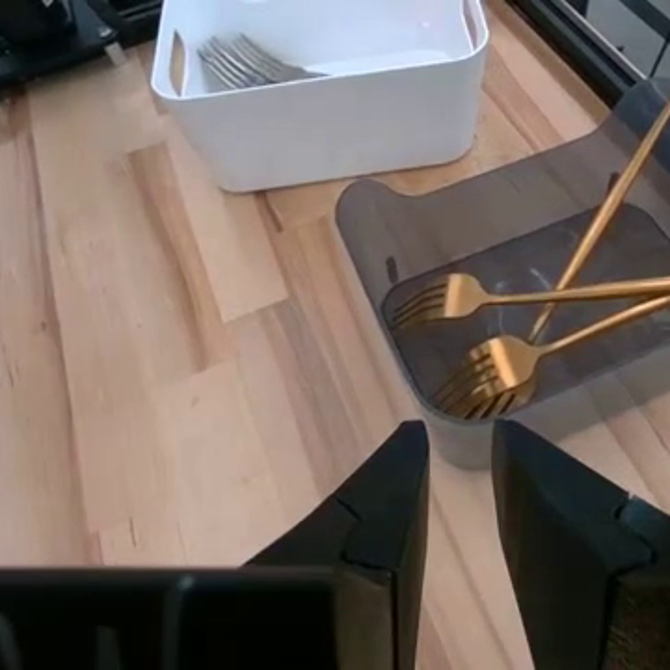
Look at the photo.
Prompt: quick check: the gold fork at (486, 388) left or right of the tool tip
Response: right

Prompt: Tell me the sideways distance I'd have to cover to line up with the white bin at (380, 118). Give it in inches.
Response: left: 1

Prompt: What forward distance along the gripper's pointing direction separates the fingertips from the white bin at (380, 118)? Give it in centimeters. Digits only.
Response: 28

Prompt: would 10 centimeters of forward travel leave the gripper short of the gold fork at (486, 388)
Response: Yes

